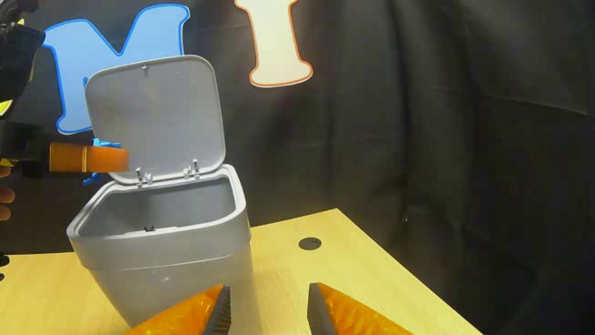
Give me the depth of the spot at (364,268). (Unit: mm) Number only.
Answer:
569
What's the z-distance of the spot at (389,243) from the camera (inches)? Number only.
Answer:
37
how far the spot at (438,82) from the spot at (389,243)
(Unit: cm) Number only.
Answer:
61
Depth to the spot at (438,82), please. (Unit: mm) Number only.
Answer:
672
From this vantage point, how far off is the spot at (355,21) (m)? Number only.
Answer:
0.69
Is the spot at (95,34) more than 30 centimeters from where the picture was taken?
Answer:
Yes
